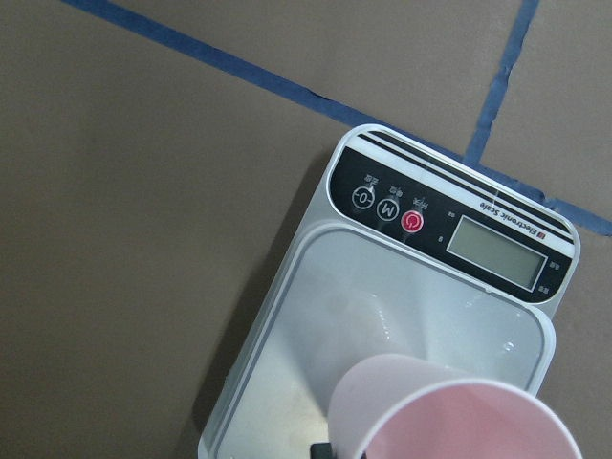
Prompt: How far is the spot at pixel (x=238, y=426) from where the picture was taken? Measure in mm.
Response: Close to 215mm.

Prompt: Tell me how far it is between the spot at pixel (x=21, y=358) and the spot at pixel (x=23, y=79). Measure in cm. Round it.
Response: 15cm or so.

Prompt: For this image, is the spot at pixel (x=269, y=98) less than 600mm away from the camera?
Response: yes

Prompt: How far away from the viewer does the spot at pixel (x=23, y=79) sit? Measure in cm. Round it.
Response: Roughly 23cm.

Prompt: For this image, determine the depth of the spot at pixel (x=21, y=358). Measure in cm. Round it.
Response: That's 24cm.

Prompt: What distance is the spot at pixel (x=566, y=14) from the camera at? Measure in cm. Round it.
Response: 26cm.

